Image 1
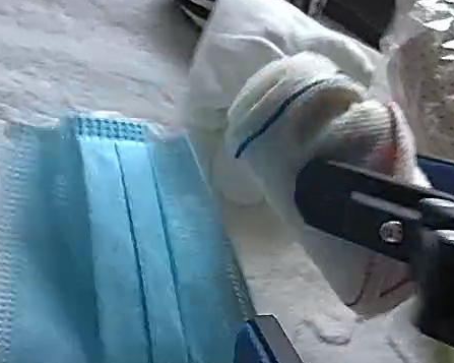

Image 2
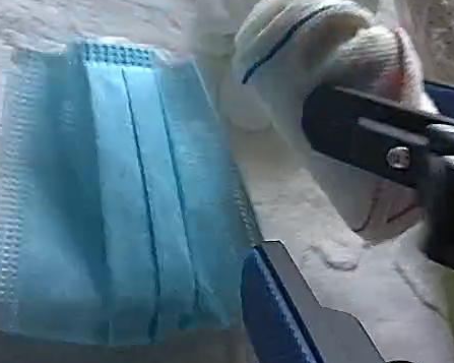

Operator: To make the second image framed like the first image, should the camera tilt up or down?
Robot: up
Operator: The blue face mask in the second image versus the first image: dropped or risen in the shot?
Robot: risen
